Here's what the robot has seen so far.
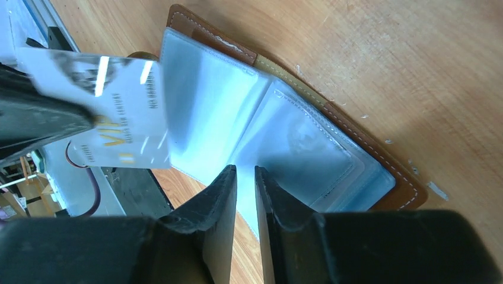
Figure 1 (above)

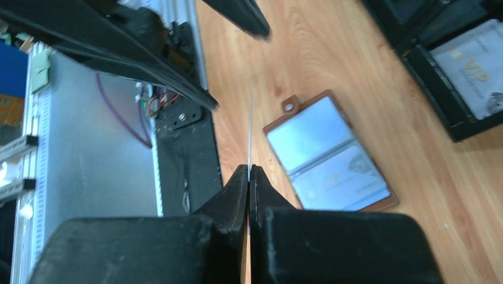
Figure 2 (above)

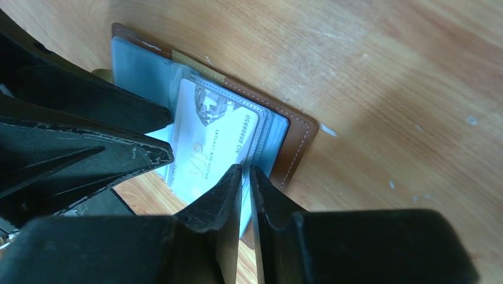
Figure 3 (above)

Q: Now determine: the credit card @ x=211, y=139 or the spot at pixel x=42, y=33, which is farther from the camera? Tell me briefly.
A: The spot at pixel x=42, y=33.
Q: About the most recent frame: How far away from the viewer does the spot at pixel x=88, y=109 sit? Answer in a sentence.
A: It's roughly 0.153 m from the lens.
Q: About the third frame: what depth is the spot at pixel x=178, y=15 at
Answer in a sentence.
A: I'd estimate 0.151 m.
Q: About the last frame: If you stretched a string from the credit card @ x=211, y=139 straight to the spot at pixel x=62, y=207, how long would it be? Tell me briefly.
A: 0.086 m or so.
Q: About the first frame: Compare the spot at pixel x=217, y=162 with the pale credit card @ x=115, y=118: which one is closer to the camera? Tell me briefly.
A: Going with the pale credit card @ x=115, y=118.
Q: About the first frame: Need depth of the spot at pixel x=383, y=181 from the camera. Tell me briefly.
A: About 0.107 m.
